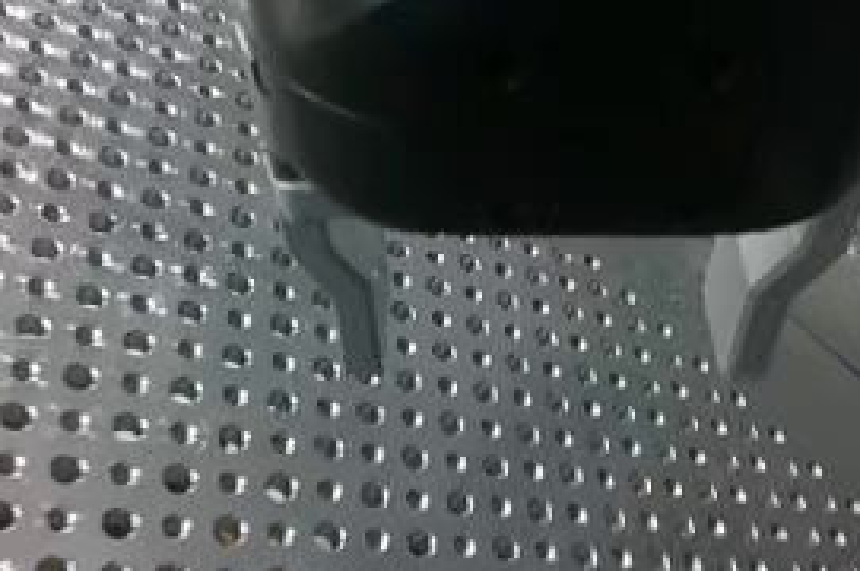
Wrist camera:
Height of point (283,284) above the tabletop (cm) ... 0
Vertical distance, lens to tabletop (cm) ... 25
